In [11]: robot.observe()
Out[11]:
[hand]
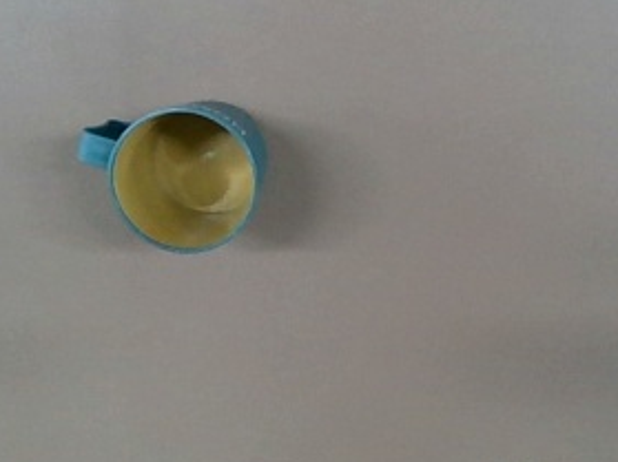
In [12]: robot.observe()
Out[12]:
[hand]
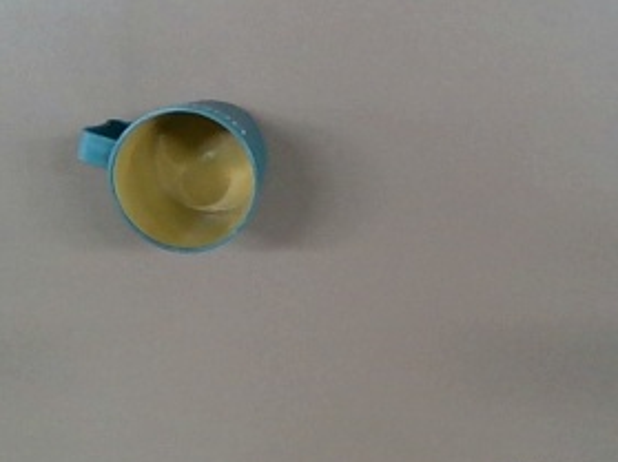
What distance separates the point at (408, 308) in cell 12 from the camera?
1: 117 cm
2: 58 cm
2
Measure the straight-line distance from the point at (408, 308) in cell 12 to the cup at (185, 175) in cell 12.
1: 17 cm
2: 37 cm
1
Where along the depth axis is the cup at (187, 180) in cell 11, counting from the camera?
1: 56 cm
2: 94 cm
1
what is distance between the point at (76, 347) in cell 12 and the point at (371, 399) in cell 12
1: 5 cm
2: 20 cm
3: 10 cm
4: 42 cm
2
